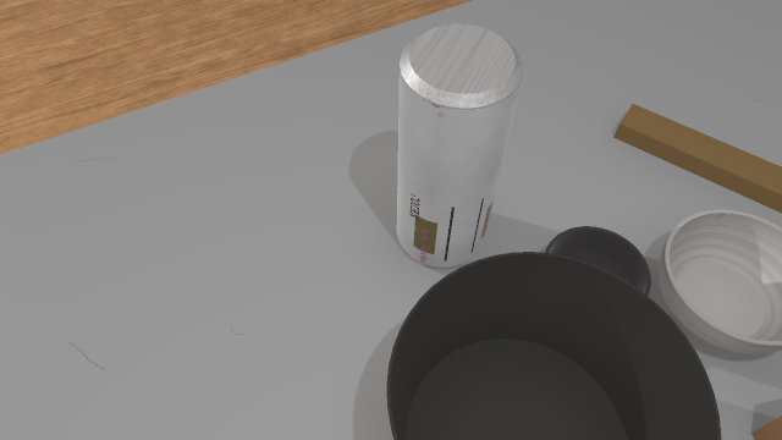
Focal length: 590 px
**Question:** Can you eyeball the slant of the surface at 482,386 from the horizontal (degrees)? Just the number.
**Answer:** 0

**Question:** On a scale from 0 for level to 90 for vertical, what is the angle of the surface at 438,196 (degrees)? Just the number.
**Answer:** 90

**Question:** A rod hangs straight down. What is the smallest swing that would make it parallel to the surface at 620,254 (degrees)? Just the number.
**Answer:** 3

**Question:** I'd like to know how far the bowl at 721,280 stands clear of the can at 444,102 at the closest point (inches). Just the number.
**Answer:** 3.7

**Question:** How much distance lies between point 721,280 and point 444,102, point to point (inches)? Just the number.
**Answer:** 8.3

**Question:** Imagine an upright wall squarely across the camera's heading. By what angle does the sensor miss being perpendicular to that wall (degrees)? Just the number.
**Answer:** 35

